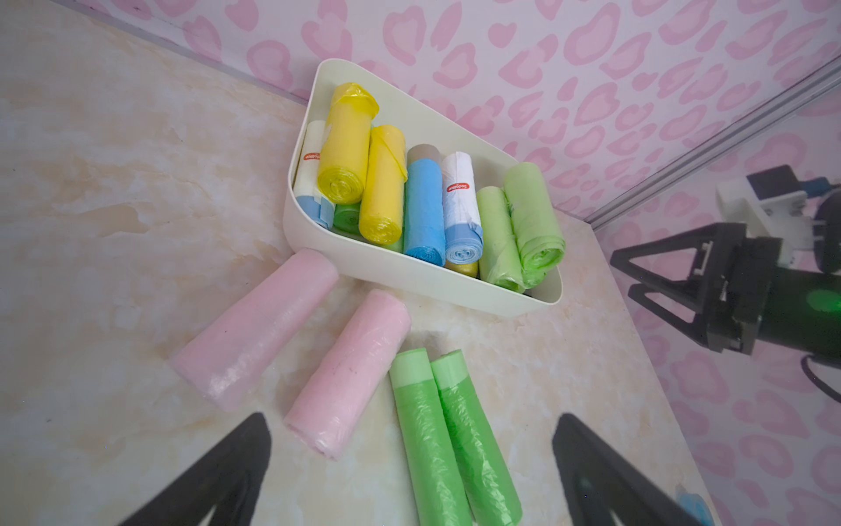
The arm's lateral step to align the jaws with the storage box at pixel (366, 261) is 1.7 inches left.
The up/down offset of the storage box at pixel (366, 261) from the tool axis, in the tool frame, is 1.5 inches down.
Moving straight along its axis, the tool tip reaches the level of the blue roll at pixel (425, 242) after 8.1 inches.
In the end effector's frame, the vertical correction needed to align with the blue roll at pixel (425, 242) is 1.1 inches down.
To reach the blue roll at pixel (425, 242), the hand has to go right.
